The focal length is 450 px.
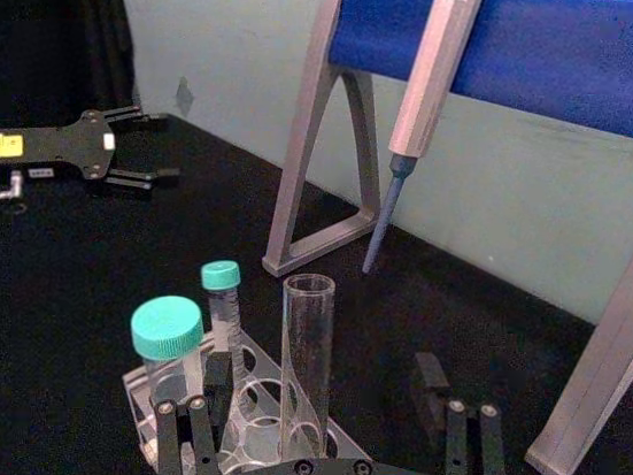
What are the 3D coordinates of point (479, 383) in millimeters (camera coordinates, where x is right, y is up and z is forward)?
(127, -113, 358)

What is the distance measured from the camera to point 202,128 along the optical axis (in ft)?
2.695

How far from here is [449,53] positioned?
279mm

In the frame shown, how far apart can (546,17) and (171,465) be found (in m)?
0.288

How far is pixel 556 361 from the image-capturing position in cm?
37.7

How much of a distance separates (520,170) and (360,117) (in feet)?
0.520

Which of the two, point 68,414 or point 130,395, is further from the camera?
point 68,414

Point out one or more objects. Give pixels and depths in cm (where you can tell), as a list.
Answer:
- test tube (306, 350): 15.9 cm
- rack (272, 431)

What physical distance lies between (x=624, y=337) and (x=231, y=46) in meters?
0.618

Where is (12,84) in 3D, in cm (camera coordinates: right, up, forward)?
(-59.7, 30.0, 85.3)

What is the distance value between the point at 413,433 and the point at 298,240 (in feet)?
0.768

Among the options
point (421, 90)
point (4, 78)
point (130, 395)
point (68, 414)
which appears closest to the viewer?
point (130, 395)

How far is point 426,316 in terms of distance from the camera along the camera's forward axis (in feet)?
1.374

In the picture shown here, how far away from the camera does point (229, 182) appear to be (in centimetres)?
63.4

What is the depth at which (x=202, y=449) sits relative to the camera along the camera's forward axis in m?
0.125

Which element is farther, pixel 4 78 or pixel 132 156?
pixel 4 78

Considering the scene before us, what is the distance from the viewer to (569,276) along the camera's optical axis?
1.385ft

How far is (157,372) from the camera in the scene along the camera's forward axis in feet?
0.738
